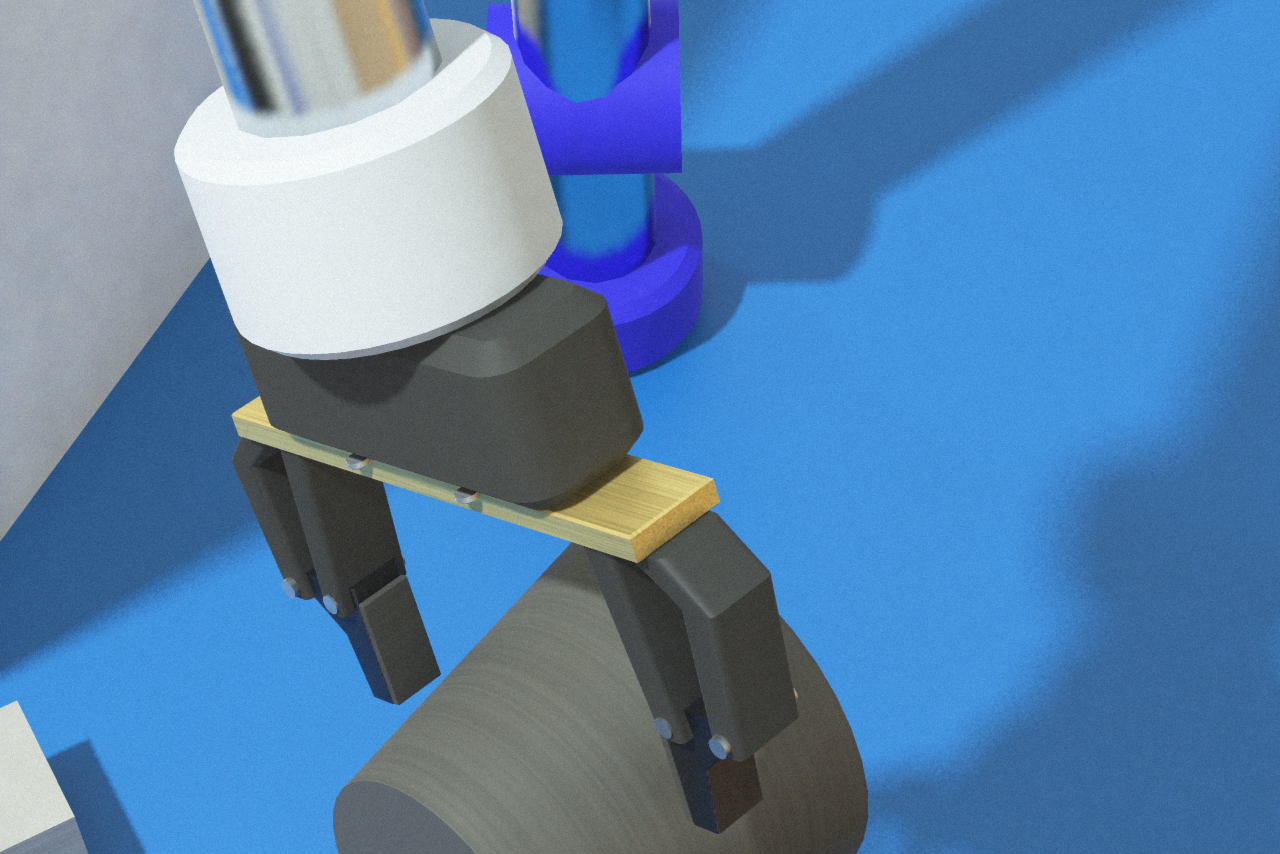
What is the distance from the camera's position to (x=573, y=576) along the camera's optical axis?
0.660m

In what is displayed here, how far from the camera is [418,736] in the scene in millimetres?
638

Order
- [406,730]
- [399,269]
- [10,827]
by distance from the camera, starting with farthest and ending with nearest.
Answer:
[10,827] > [406,730] > [399,269]

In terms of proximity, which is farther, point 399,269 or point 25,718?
point 25,718

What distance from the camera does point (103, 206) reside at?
970mm

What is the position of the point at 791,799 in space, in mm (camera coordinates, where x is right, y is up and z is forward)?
(31, -75, 643)

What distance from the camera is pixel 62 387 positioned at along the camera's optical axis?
3.250 feet

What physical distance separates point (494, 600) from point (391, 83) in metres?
0.422

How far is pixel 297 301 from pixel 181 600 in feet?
1.371

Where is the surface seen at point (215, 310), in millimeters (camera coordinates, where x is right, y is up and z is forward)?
(-139, 38, 1040)

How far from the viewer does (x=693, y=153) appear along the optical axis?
1.072 metres

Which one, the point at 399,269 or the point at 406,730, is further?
the point at 406,730

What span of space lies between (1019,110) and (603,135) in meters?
0.204

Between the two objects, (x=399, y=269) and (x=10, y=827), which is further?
(x=10, y=827)

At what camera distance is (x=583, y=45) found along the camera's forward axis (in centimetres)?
90.9

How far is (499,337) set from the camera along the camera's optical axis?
22.53 inches

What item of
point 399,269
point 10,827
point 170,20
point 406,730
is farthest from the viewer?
point 170,20

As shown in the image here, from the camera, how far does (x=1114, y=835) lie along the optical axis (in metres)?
0.925

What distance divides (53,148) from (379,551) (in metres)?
0.296

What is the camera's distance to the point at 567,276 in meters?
0.999

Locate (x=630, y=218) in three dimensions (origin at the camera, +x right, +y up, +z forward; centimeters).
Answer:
(-0.3, 6.4, 97.9)

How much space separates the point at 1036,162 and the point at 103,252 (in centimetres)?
31.2

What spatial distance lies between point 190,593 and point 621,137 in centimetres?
19.6
